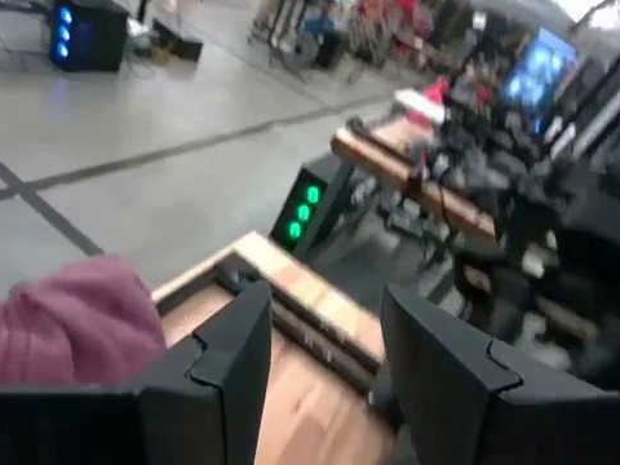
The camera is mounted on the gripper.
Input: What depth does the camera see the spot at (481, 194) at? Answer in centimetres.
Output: 160.6cm.
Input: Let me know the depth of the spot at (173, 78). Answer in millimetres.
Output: 3808mm.
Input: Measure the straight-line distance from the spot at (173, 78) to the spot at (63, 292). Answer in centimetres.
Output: 398.6cm.
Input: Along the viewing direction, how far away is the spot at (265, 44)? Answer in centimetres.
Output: 566.7cm.
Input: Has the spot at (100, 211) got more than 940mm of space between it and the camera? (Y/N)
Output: Y.
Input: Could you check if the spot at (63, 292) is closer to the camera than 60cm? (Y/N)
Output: Y.
